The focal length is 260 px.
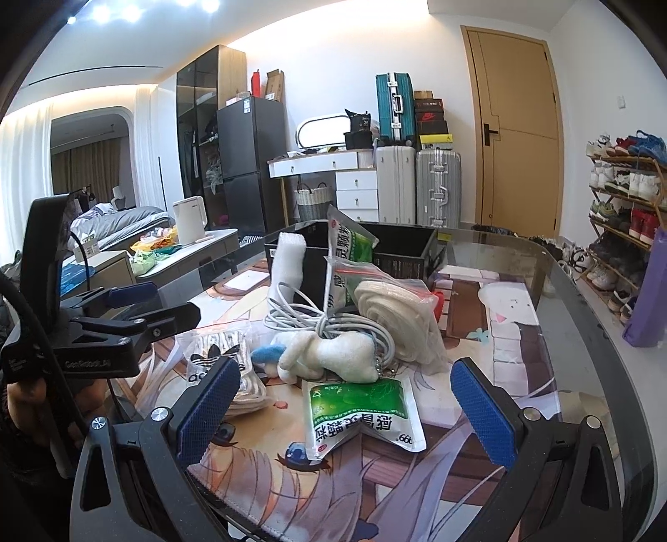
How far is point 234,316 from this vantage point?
0.930ft

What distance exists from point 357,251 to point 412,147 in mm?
1895

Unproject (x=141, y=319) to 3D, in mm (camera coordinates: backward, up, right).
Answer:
(-115, -18, -121)

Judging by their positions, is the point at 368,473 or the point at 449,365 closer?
the point at 368,473

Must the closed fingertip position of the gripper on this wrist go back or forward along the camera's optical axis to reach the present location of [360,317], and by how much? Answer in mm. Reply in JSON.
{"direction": "forward", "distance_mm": 59}

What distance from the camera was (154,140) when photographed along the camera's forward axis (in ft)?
7.481

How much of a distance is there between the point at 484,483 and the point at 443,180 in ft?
6.280

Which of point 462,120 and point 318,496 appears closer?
point 318,496

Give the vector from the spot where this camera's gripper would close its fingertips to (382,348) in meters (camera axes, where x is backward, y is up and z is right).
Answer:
(-0.054, -0.007, 0.026)

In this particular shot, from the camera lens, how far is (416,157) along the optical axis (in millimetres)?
1699

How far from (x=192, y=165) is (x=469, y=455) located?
331.9 cm

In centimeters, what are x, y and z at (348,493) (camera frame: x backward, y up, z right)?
(-10.8, -11.2, 0.1)

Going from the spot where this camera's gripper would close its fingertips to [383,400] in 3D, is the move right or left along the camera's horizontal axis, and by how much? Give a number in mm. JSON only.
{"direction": "right", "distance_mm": 23}

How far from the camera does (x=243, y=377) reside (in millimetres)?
163

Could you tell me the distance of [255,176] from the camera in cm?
211.2

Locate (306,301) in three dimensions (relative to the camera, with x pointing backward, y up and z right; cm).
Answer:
(-24.4, -1.2, -3.8)

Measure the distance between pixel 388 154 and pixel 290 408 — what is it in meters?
1.939

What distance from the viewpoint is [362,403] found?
15.5 cm

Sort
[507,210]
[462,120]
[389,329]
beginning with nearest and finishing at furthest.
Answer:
[389,329], [462,120], [507,210]

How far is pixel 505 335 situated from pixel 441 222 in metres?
1.776

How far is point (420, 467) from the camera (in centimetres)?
11.8

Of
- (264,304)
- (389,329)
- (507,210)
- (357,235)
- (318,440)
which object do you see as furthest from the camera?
(507,210)

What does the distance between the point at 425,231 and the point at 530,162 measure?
2.379m

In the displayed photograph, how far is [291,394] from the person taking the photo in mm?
178

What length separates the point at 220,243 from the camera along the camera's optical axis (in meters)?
1.082

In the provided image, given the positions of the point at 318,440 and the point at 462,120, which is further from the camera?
the point at 462,120

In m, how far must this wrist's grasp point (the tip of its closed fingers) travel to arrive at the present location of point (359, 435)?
0.059
